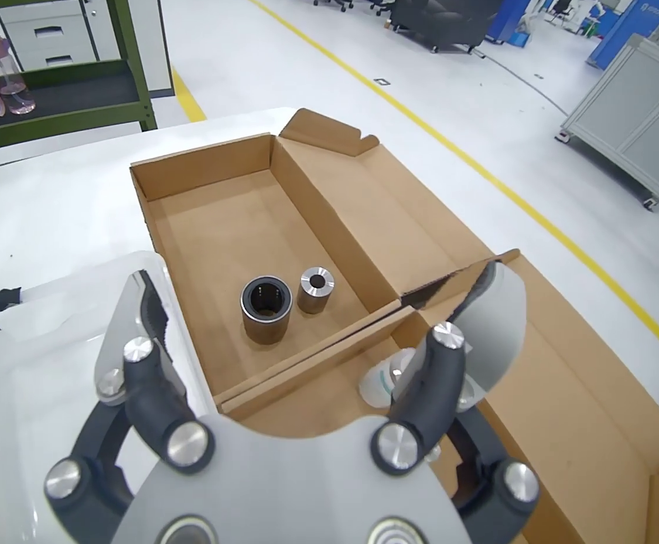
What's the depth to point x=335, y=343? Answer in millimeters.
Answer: 274 millimeters
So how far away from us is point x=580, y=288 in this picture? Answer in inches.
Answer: 55.9 inches
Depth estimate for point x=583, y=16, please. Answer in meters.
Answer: 4.602 meters
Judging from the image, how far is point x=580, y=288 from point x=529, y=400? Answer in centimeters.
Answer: 151.0 centimeters
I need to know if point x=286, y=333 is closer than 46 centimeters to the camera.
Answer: yes
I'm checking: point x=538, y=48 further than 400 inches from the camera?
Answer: no
